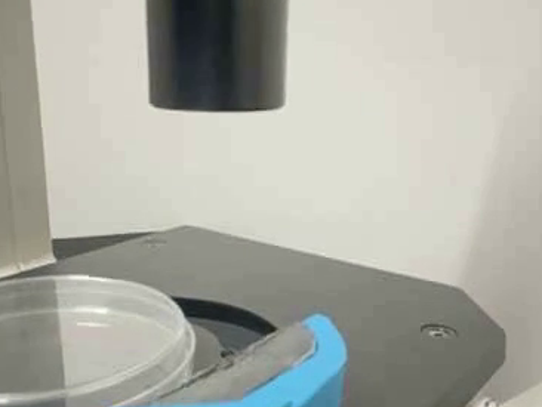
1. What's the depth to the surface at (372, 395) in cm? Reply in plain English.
Maybe 17.6 cm.
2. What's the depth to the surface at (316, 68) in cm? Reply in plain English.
Maybe 45.9 cm.
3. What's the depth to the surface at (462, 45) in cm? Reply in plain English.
Maybe 39.1 cm.
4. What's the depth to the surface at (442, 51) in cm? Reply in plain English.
Maybe 39.9 cm.
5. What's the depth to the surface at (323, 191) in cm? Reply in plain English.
Maybe 46.9 cm.
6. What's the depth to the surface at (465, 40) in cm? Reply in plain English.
Maybe 38.9 cm.
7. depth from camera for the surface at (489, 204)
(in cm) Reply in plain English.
About 39.2 cm.
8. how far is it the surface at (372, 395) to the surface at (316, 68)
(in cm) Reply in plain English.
Around 31.8 cm.
